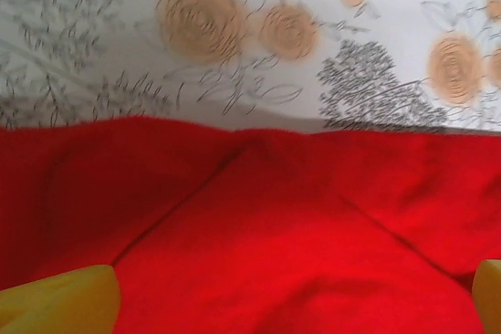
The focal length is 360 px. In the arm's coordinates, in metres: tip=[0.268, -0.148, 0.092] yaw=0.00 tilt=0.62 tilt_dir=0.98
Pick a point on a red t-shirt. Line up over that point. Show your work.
Red t-shirt: at (296, 267)
Where the gripper would land: (245, 240)
Gap right in the picture ≈ 0.023 m
Gap up in the picture ≈ -0.014 m
Picture right, in the arm's axes = (cos(yaw), sin(yaw)) = (cos(0.00), sin(0.00)) = (1.000, 0.000)
Picture up, in the arm's axes = (-sin(yaw), cos(yaw)) = (0.000, 1.000)
Move = gap right × picture right + gap up × picture up = 0.023 × (1.000, 0.000) + (-0.014) × (0.000, 1.000) = (0.023, -0.014) m
New position = tip + move = (0.268, -0.148) + (0.023, -0.014) = (0.291, -0.162) m
Distance to move = √(0.023² + (-0.014)²) = 0.027 m
Already lined up (within 0.02 m)? 0.027 ≥ 0.02, so no
